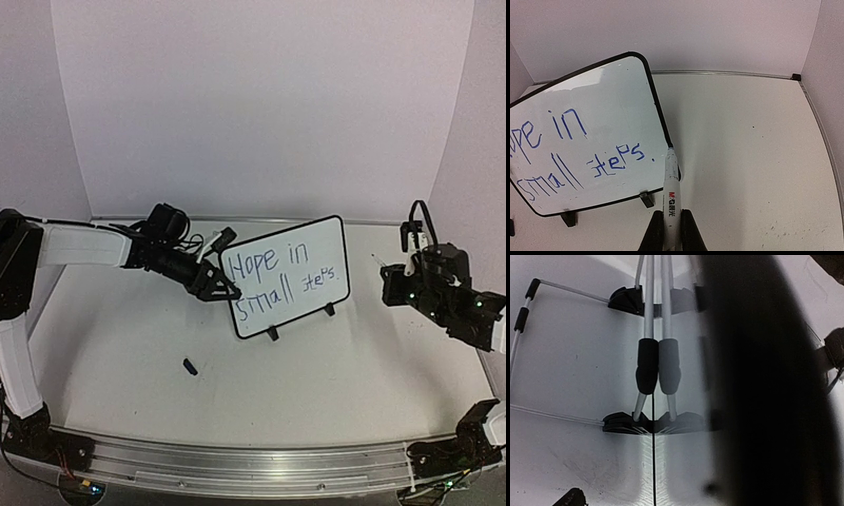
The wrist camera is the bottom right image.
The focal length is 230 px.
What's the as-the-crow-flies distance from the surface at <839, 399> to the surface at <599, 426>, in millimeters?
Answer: Just about 719mm.
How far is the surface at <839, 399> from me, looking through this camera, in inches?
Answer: Its depth is about 23.9in.
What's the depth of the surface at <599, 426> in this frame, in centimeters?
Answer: About 20.7cm.
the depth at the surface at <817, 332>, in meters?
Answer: 0.645m or so.
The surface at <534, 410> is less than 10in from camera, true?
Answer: Yes
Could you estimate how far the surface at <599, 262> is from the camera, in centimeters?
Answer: I'd say 29.5cm.
